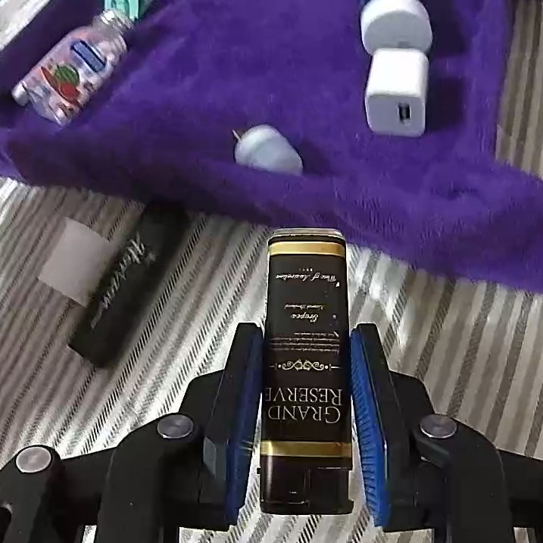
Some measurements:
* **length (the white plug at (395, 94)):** 4.0 centimetres.
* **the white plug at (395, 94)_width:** 2.6 centimetres.
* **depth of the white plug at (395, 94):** 19.0 centimetres.
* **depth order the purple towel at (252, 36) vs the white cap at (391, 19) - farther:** The purple towel.
